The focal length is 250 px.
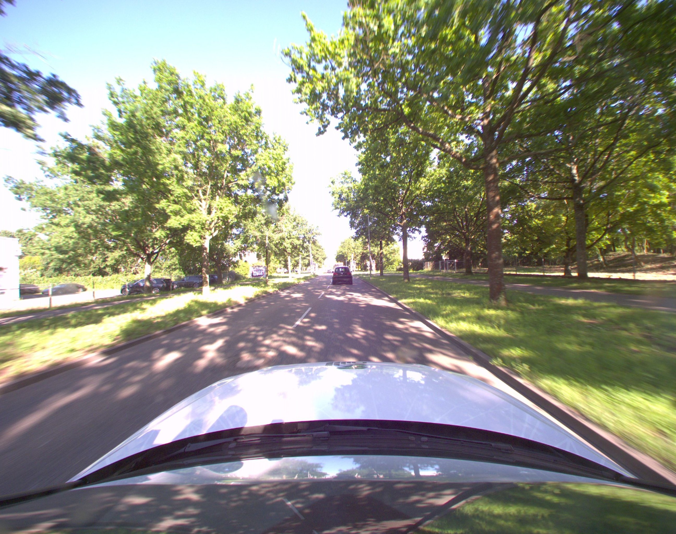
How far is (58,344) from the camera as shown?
4850 millimetres

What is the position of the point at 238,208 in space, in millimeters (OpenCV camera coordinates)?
(-6002, -3229, 14536)

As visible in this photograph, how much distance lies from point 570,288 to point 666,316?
6574 mm

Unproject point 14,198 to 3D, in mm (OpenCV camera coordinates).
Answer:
(-20235, -4093, 15599)

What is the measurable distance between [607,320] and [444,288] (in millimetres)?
8223

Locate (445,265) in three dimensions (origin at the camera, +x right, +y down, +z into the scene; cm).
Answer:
(1778, 1, 4379)

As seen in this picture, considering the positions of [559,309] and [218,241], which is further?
[218,241]

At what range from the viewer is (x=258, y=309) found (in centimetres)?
1007

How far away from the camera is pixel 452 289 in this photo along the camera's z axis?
521 inches

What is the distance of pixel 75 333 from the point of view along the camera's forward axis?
6.17 m

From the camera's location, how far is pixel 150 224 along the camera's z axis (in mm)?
11726

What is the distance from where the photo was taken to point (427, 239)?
31449 millimetres

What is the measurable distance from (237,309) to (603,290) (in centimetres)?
1466

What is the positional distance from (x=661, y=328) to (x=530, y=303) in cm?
329

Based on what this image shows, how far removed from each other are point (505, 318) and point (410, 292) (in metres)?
6.61

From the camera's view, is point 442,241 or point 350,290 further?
point 442,241

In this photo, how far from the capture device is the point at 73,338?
574 cm

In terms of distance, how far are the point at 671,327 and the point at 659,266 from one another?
30920 millimetres

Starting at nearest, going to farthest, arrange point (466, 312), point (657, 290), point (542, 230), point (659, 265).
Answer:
point (466, 312)
point (657, 290)
point (542, 230)
point (659, 265)

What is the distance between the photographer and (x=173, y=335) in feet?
21.6

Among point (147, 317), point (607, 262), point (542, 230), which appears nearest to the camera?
point (147, 317)

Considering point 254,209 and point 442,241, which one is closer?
point 254,209

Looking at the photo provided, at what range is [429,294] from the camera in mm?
11891
